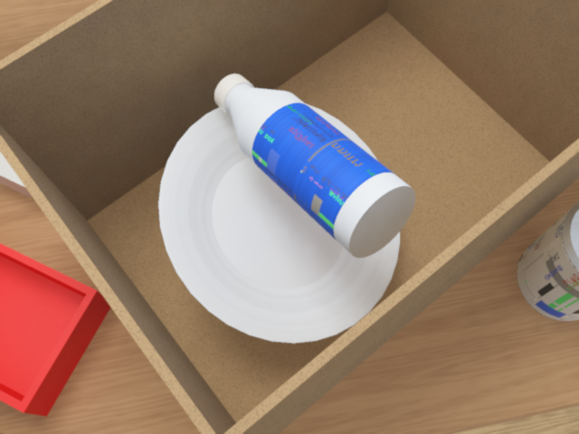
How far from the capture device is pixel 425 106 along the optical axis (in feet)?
1.979

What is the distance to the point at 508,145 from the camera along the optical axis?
0.586 meters

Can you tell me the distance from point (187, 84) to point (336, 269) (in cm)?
19.6

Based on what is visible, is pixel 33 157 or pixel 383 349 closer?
pixel 33 157

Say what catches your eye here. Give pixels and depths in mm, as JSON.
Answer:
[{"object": "bottle", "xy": [317, 166], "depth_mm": 395}]

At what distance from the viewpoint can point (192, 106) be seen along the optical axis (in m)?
0.537

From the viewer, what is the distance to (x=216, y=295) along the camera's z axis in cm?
45.3

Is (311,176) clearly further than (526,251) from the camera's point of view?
No

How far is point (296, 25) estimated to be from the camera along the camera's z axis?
21.65 inches

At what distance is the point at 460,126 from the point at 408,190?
9.25 inches

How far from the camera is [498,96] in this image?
0.580 m

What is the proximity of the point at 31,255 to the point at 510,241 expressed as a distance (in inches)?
17.02

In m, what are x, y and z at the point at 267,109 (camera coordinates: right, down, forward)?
(-0.015, -0.075, 0.430)

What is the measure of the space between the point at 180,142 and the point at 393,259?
0.198 metres

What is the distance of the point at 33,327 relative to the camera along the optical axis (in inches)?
20.92

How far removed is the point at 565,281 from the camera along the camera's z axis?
45.7cm

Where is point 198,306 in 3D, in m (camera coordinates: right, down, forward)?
(-0.079, 0.078, 0.535)
